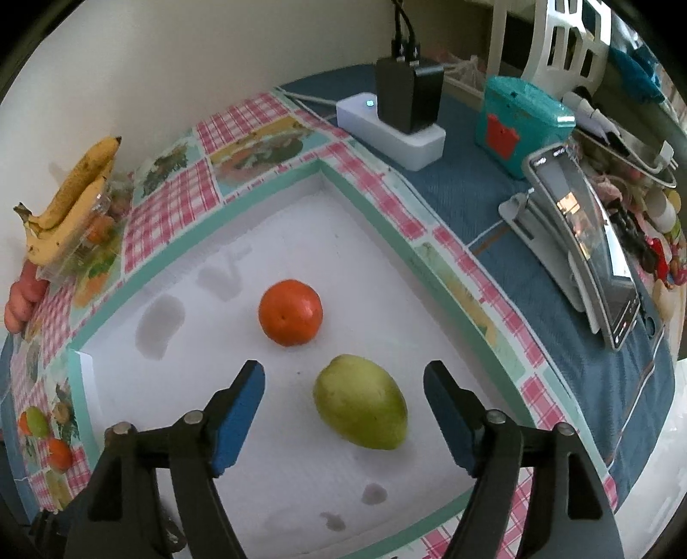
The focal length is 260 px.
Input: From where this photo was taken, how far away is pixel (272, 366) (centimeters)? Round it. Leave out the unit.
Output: 15
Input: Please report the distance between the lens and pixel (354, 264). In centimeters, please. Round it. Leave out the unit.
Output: 17
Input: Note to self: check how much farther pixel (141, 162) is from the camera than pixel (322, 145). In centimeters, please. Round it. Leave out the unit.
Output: 8
